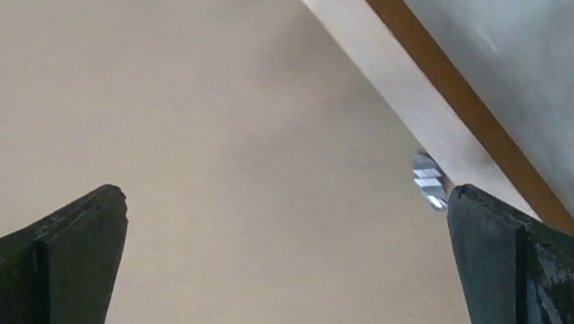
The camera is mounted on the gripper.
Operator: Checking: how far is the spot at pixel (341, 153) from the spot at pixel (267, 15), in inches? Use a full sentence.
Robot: The Euclidean distance from the spot at pixel (341, 153) to the spot at pixel (267, 15) measures 2.2in.
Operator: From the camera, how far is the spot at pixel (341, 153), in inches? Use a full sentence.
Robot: The spot at pixel (341, 153) lies at roughly 7.8in from the camera.
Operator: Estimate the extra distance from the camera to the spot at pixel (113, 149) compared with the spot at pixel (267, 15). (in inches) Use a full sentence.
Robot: Relative to the camera, the spot at pixel (113, 149) is deeper than the spot at pixel (267, 15) by 2.5in.
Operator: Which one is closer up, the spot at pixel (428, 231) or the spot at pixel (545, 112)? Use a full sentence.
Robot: Looking at the spot at pixel (428, 231) and the spot at pixel (545, 112), the camera sits closer to the spot at pixel (545, 112).
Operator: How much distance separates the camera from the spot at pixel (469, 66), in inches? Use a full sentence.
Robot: In camera coordinates, the spot at pixel (469, 66) has a depth of 6.4in.
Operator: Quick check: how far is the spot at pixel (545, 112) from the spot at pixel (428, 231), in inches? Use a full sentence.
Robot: A straight line from the spot at pixel (545, 112) to the spot at pixel (428, 231) would be 2.5in long.
